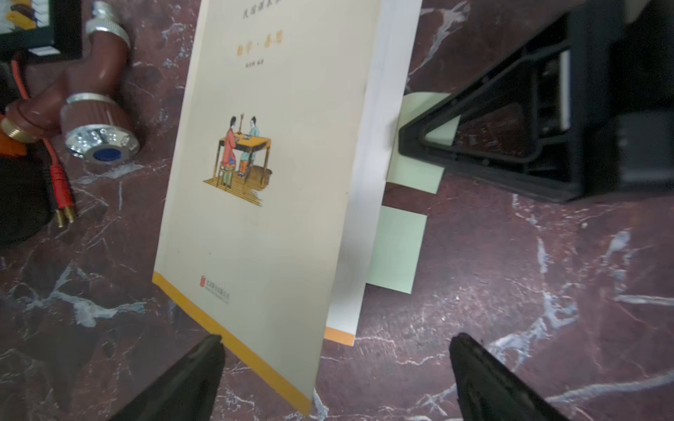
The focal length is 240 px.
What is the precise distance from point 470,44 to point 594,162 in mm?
118

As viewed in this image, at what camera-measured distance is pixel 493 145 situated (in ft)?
0.509

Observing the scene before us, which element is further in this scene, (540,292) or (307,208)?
(540,292)

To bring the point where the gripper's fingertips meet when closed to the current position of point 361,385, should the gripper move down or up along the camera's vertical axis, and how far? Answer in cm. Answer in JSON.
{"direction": "down", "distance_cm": 6.6}

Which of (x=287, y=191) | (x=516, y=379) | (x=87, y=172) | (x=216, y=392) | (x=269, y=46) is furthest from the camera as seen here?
(x=87, y=172)

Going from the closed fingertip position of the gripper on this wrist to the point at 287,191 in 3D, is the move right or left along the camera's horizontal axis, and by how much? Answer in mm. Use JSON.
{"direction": "left", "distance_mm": 26}

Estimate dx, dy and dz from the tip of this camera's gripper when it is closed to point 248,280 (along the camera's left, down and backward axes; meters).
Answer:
(0.048, -0.014, -0.034)

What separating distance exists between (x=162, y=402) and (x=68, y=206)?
0.221 meters

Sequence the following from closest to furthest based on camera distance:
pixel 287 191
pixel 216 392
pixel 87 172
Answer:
pixel 216 392, pixel 287 191, pixel 87 172

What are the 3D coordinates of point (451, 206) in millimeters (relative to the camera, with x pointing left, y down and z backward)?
(-77, -2, -158)

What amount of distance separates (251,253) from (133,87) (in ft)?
0.566

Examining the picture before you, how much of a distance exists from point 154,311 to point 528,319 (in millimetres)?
270

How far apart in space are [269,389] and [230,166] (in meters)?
0.153

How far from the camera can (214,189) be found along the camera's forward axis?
15.6cm

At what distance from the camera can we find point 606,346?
0.482 ft

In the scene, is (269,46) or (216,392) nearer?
(216,392)

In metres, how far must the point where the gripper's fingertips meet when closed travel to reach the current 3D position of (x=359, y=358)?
0.087

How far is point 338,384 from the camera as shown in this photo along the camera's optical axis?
0.551ft

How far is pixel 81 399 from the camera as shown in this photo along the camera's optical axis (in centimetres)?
19.6

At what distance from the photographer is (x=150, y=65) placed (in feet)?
0.616

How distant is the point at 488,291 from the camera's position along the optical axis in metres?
0.155

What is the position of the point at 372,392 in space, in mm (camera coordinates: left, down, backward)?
(-25, 120, -165)

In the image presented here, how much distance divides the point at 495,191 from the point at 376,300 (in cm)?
10.5

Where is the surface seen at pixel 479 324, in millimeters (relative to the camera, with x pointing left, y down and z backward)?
(-94, 72, -156)

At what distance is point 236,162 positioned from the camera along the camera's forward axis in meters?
0.149

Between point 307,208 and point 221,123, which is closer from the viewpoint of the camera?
point 307,208

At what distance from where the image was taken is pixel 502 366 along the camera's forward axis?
7.4 cm
